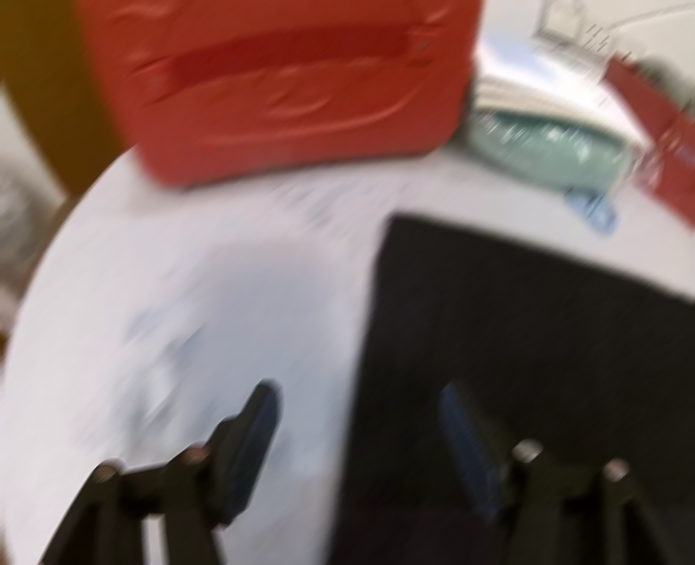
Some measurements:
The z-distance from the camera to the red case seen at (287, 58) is 0.18 metres.
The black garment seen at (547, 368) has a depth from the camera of 0.19 metres.
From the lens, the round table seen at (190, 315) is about 0.21 metres away.
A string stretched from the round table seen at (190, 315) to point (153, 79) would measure 0.17 metres.
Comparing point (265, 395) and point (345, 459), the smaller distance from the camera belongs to point (265, 395).
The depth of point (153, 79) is 0.17 metres.
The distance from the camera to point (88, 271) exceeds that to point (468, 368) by 0.04 metres.
